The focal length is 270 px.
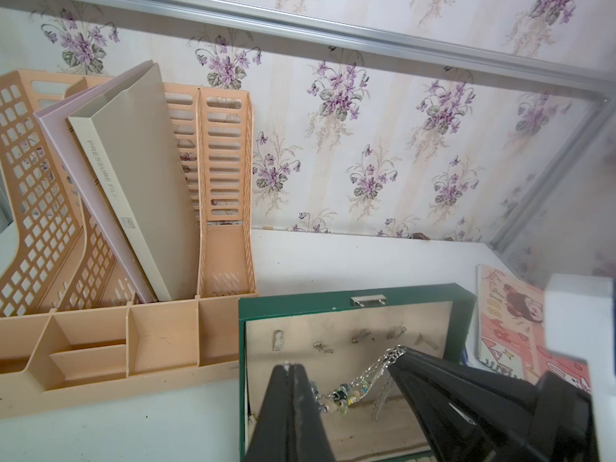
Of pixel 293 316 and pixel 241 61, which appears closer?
pixel 293 316

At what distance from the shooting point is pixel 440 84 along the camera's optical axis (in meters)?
0.547

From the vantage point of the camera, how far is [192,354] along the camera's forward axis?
13.90 inches

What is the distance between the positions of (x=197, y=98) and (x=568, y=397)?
18.41 inches

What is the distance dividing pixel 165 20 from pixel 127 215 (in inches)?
13.88

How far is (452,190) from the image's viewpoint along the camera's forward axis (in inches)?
27.60

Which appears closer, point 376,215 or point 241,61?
point 241,61

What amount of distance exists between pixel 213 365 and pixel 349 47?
49.0cm

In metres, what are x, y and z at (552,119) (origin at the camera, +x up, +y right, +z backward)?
(0.232, 0.537, -0.626)

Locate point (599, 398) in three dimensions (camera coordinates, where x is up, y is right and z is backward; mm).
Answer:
(-61, 113, -115)

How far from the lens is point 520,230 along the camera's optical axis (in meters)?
0.771

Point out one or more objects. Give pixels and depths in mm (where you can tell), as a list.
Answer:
- peach file organizer (86, 320): 307 mm
- jewelry chain (351, 388)

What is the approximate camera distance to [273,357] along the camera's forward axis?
0.254 meters

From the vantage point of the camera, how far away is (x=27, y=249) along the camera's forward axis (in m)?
0.357

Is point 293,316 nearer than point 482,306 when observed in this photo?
Yes

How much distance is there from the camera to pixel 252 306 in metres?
0.227

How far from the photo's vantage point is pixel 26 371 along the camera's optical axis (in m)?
0.249

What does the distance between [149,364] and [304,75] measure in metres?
0.504
